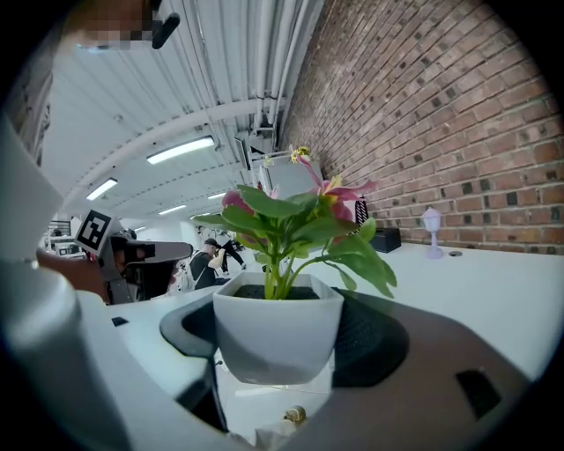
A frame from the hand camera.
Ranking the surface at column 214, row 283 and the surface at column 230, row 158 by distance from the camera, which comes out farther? the surface at column 230, row 158
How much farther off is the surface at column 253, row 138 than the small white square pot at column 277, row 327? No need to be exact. 2.2 metres
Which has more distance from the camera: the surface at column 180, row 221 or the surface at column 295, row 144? the surface at column 180, row 221
